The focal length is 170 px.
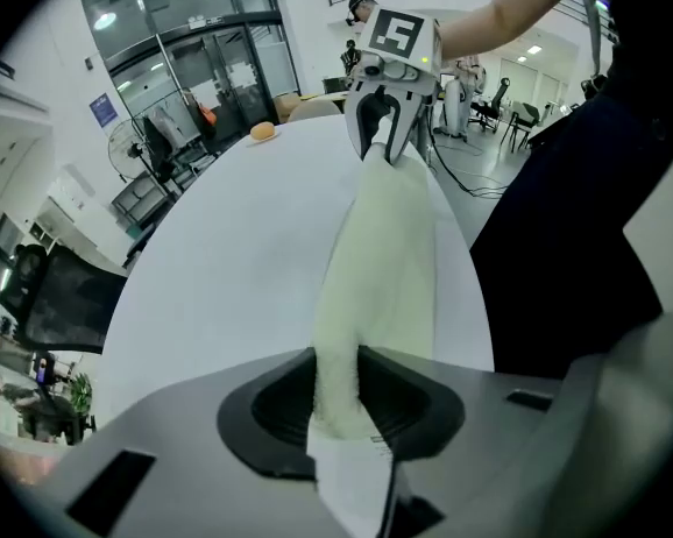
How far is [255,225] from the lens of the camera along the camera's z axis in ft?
0.883

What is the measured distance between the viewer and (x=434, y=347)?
14.0 centimetres

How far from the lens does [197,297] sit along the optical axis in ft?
0.694

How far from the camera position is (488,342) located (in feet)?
0.451

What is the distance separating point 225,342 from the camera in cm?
17.4

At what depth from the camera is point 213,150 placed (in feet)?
8.046

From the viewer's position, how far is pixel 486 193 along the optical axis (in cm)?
125.8

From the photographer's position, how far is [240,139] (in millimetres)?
2751

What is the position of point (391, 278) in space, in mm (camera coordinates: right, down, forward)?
(51, 9, 157)

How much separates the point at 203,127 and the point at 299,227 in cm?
360.5

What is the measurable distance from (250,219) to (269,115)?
4366 mm

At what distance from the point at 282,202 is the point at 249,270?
0.142 meters

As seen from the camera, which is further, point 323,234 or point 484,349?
point 323,234

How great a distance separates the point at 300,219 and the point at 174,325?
248 mm

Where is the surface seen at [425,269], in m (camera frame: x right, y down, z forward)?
(0.093, 0.001, 0.172)

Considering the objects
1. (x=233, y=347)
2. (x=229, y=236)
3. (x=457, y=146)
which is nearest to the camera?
(x=233, y=347)

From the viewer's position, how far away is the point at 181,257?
0.863ft

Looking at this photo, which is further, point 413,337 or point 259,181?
point 259,181

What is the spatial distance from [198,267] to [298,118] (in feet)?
3.033

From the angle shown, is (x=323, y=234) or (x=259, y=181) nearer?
(x=323, y=234)

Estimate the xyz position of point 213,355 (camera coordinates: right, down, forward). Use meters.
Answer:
(-0.141, 0.101, 0.167)

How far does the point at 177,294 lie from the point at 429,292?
348 millimetres

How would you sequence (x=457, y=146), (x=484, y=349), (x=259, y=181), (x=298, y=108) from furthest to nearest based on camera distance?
1. (x=457, y=146)
2. (x=298, y=108)
3. (x=259, y=181)
4. (x=484, y=349)
